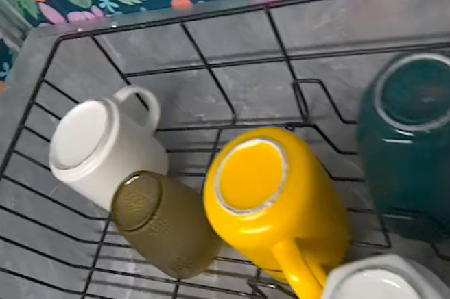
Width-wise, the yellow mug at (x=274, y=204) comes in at 7 cm.
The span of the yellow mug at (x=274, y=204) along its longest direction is 11 cm.
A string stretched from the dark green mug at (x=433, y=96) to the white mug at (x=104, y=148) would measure 27 cm.
